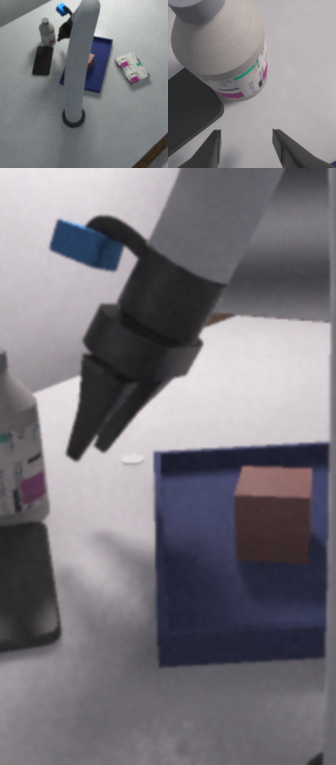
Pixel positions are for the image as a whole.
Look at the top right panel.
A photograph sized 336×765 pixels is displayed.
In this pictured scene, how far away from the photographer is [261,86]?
0.614 feet

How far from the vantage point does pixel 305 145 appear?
181 millimetres

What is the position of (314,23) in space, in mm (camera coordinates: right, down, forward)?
(71, -71, 215)

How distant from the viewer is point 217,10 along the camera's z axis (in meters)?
0.086

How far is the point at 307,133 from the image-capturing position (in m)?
0.184

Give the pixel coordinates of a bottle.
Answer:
(216,29)

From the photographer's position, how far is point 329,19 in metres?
0.214

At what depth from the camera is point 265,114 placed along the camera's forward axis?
0.631 ft

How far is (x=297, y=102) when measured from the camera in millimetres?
193

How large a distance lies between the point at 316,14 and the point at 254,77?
128mm

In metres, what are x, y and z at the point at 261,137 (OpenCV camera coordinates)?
(0.009, 0.054, 0.186)

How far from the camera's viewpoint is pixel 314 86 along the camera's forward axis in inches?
7.69
